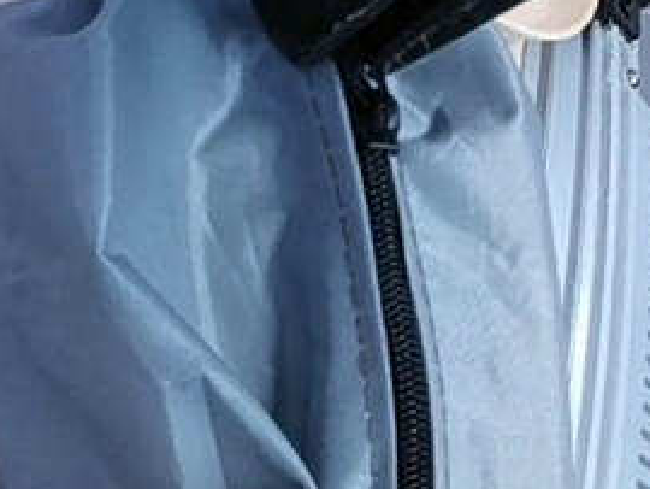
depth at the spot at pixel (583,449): 11.3in
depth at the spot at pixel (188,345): 3.5in
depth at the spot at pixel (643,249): 14.0in
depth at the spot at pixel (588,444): 11.4in
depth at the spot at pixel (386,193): 4.2in
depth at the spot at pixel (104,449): 3.7in
